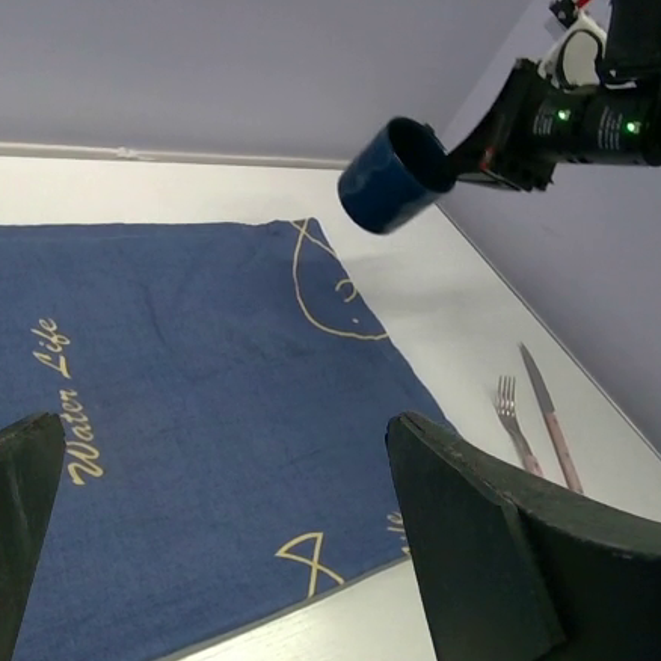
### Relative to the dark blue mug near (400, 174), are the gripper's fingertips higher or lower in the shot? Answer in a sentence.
In the shot, the gripper's fingertips appear lower than the dark blue mug near (400, 174).

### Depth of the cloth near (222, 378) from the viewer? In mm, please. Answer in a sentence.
In this image, the depth of the cloth near (222, 378) is roughly 548mm.

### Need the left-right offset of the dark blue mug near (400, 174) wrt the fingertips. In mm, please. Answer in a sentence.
Relative to the jaws, the side-to-side position of the dark blue mug near (400, 174) is 145mm to the right.

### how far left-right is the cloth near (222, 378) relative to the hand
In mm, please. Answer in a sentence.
Seen from the wrist camera, the cloth near (222, 378) is offset from the fingertips by 18mm to the left.

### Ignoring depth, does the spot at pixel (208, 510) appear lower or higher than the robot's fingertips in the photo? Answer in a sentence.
In the photo, the spot at pixel (208, 510) appears lower than the robot's fingertips.

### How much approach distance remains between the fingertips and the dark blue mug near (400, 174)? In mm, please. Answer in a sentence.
For the fingertips to be even with the dark blue mug near (400, 174), the arm must advance 381mm.

